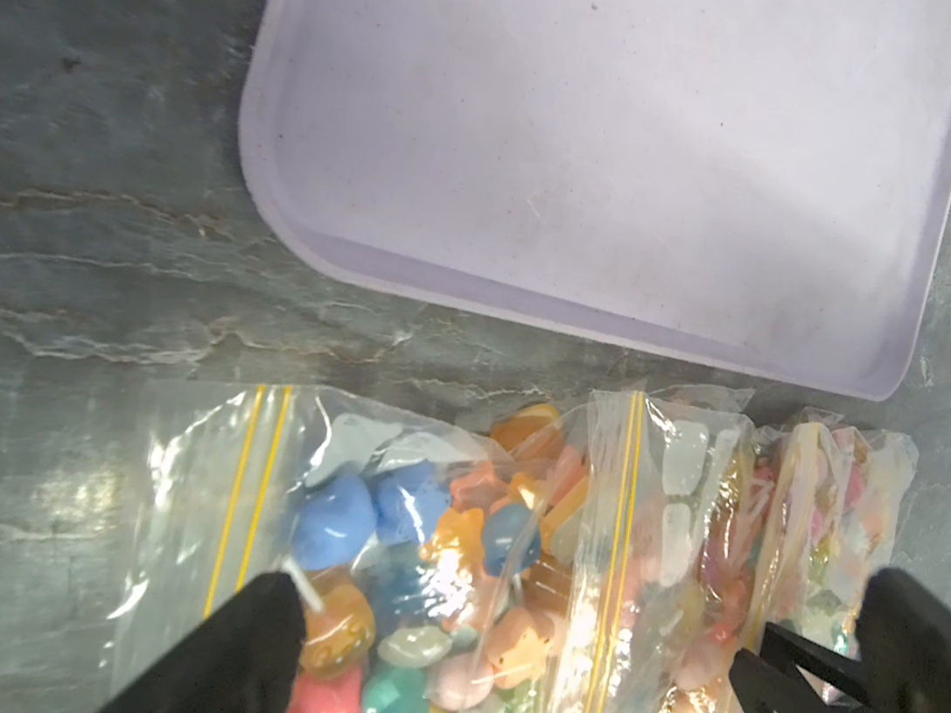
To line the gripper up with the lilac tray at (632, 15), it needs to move 0.023 metres to the right.
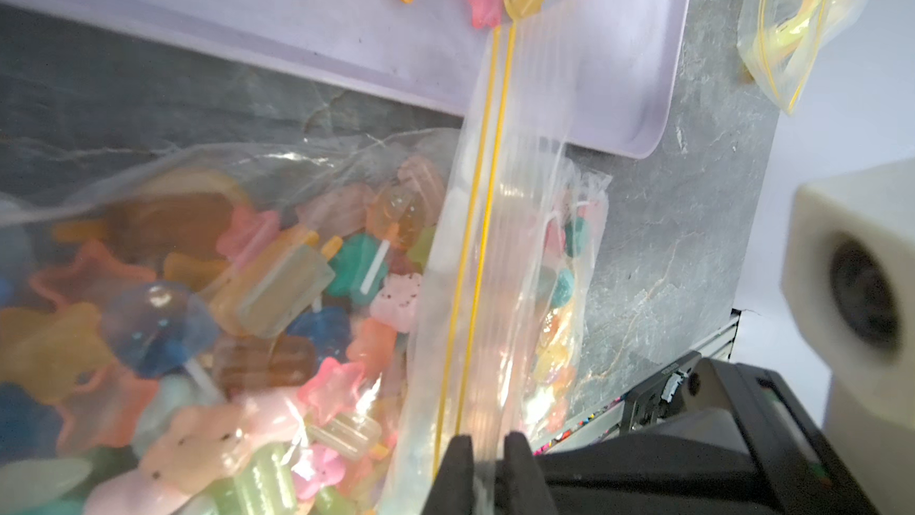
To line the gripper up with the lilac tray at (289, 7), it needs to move 0.056 metres to the left.
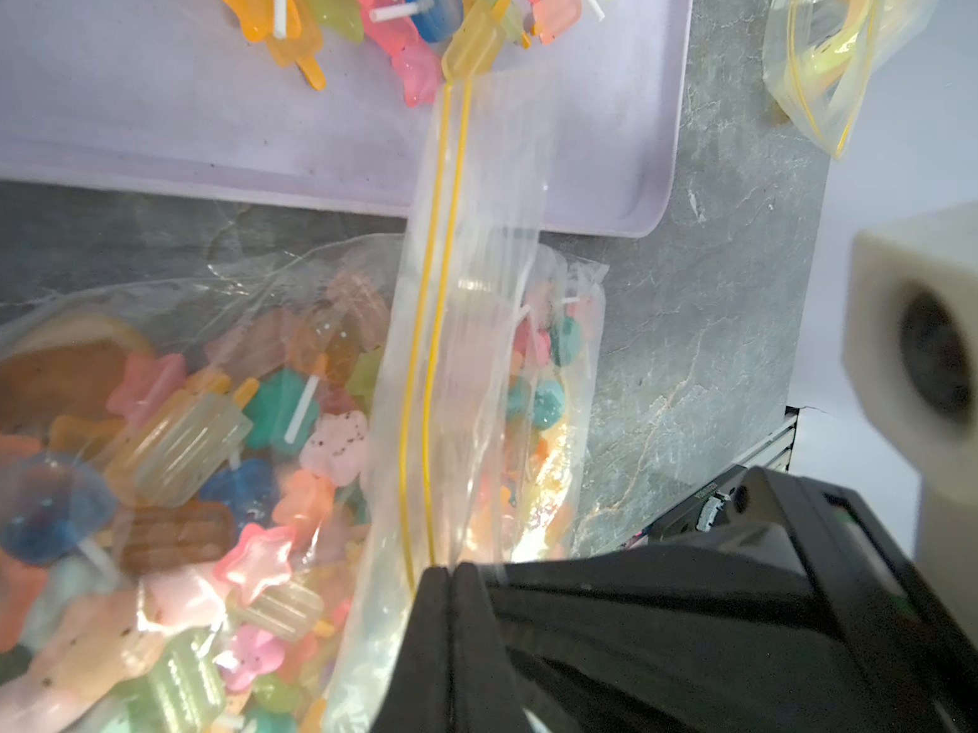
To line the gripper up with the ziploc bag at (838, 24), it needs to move 0.276 metres to the right.
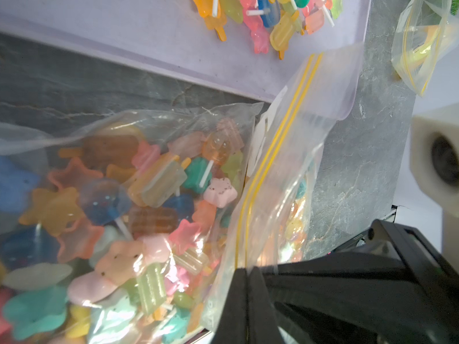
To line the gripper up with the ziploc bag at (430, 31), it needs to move 0.299 metres to the right.
